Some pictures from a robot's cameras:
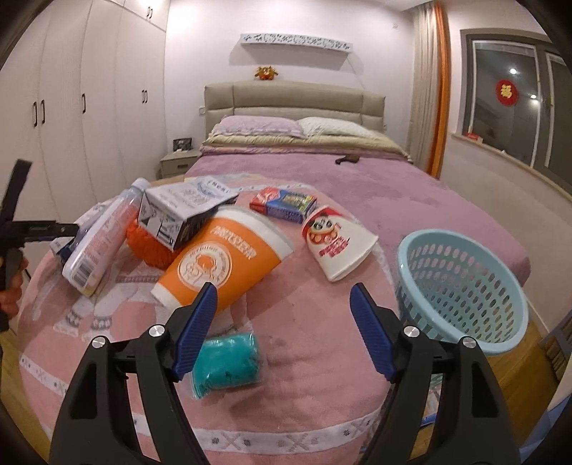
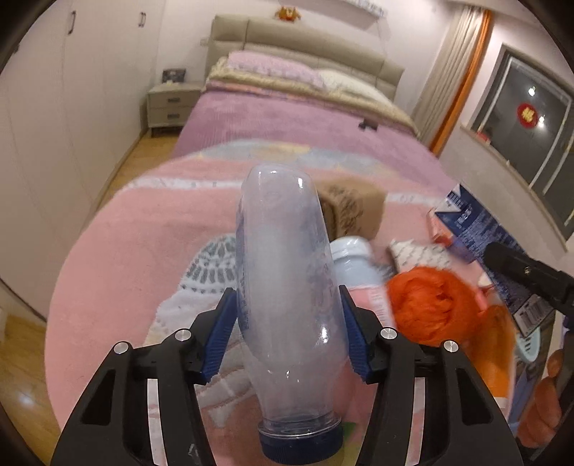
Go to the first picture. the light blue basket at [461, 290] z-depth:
34.2 cm
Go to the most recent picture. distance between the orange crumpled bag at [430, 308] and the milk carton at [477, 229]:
19.3 cm
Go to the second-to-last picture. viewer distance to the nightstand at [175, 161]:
186.7 cm
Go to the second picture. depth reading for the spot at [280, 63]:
115.5 cm
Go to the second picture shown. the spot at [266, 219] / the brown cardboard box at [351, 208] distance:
9.5 cm
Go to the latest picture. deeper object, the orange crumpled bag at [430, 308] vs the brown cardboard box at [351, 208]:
The brown cardboard box
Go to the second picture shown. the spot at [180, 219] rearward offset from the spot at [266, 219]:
7.1 cm
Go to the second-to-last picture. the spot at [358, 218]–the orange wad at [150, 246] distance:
65.6 cm
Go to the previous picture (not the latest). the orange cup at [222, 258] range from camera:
16.6 cm
